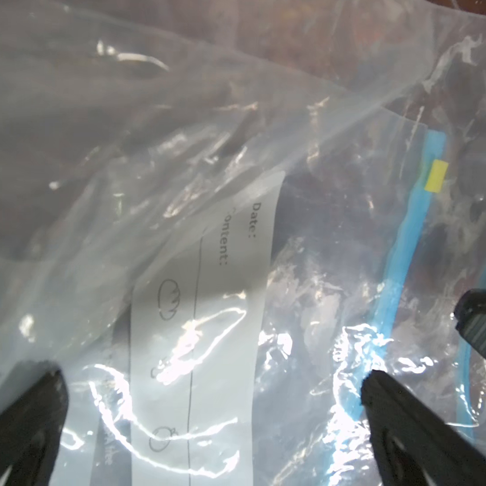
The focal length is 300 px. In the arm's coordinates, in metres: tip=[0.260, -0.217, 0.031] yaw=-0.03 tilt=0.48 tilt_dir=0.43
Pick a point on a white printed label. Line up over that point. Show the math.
White printed label: pixel (196, 314)
Spot straight below the gripper: (191, 345)
Error right in the image ≈ 0.002 m
Error up in the image ≈ 0.012 m
Image right, in the arm's axes = (cos(yaw), sin(yaw)) = (cos(-0.03), sin(-0.03)) = (1.000, -0.030)
Image up, in the arm's axes = (-sin(yaw), cos(yaw)) = (0.030, 1.000)
Move = error right × image right + error up × image up = 0.002 × (1.000, -0.030) + 0.012 × (0.030, 1.000) = (0.002, 0.012) m
Goal = tip + move = (0.260, -0.217) + (0.002, 0.012) = (0.262, -0.205) m
Length of the move = √(0.002² + 0.012²) = 0.012 m
Lined up already (within 0.02 m)? 0.012 < 0.02, so yes
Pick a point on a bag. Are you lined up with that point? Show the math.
Bag: pixel (181, 175)
Spot straight below the gripper: (191, 345)
Error right in the image ≈ -0.003 m
Error up in the image ≈ 0.061 m
Image right, in the arm's axes = (cos(yaw), sin(yaw)) = (cos(-0.03), sin(-0.03)) = (1.000, -0.030)
Image up, in the arm's axes = (-sin(yaw), cos(yaw)) = (0.030, 1.000)
Move = error right × image right + error up × image up = -0.003 × (1.000, -0.030) + 0.061 × (0.030, 1.000) = (-0.001, 0.061) m
Goal = tip + move = (0.260, -0.217) + (-0.001, 0.061) = (0.259, -0.156) m
Length of the move = √((-0.001)² + 0.061²) = 0.061 m
Lined up (within 0.02 m)? 0.061 ≥ 0.02, so no
